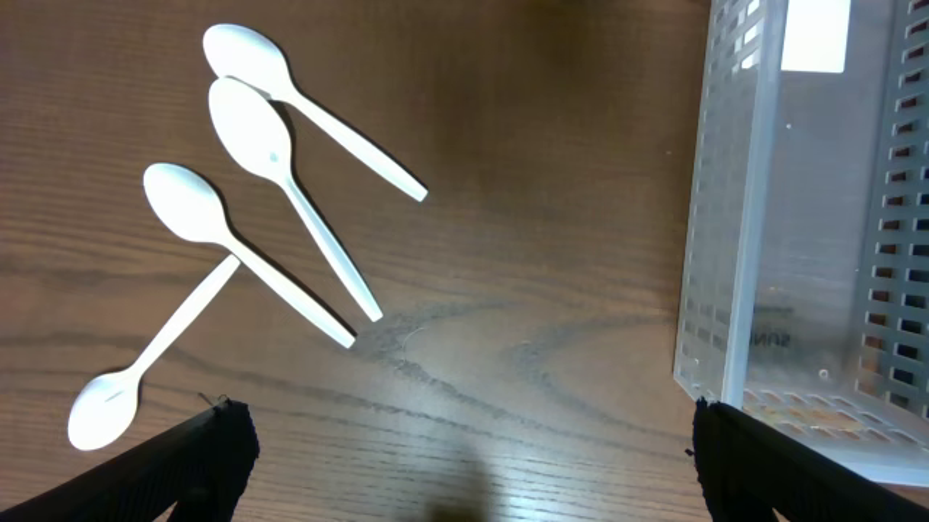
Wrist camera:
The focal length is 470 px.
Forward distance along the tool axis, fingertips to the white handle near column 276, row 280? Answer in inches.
7.3 inches

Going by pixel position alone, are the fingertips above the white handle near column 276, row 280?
no

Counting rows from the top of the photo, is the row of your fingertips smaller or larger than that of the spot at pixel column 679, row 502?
smaller

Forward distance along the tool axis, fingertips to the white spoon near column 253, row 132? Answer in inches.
8.5 inches

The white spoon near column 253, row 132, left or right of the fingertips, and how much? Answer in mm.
128 millimeters to the left

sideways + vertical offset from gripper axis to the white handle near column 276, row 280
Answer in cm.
11.8 centimeters to the left, 6.6 centimeters down

